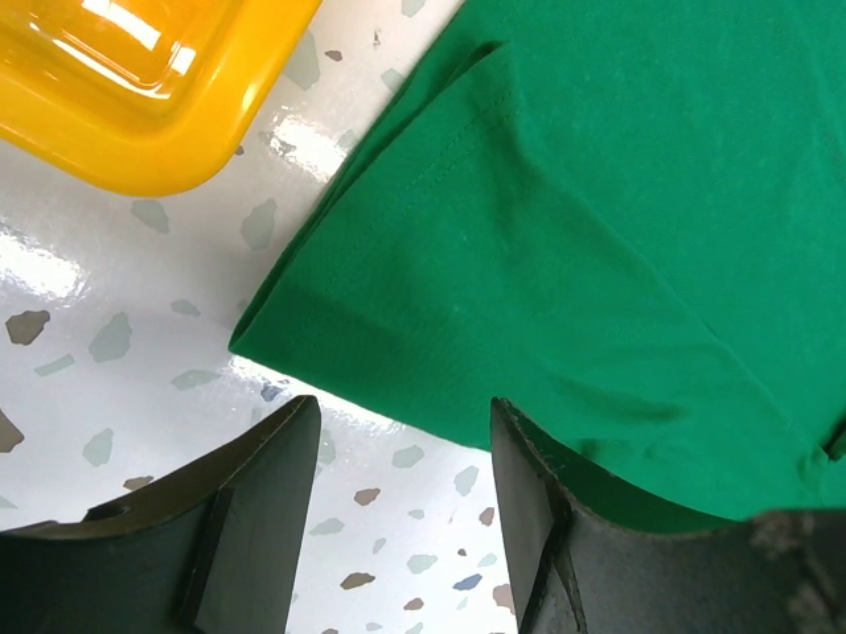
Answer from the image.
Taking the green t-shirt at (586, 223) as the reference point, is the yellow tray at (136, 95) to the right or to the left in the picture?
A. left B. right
A.

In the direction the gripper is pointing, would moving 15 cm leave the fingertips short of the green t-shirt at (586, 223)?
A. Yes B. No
B.

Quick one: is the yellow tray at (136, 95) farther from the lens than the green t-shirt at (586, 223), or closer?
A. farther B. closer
B.

